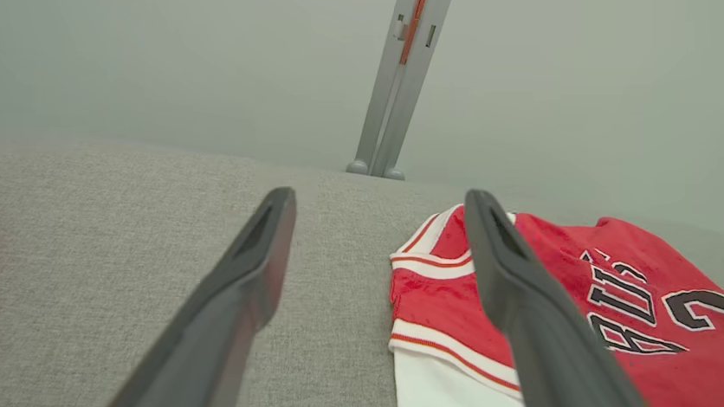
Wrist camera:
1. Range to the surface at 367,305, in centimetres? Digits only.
28.4
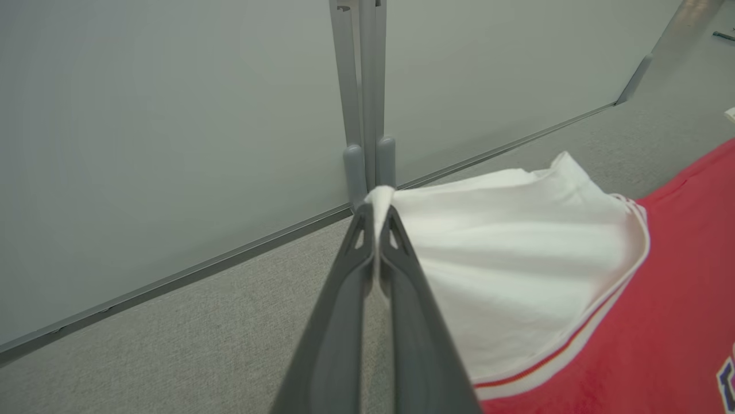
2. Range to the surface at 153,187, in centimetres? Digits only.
42.1
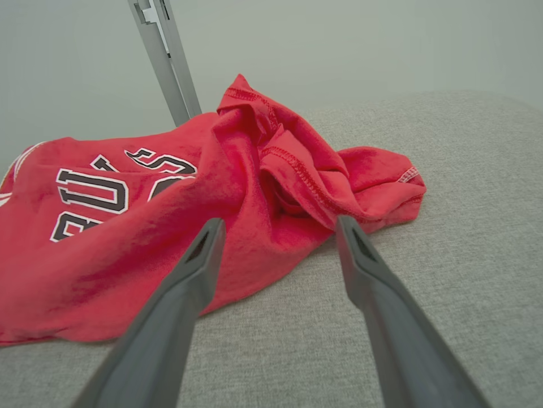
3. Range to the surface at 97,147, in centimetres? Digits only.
26.7
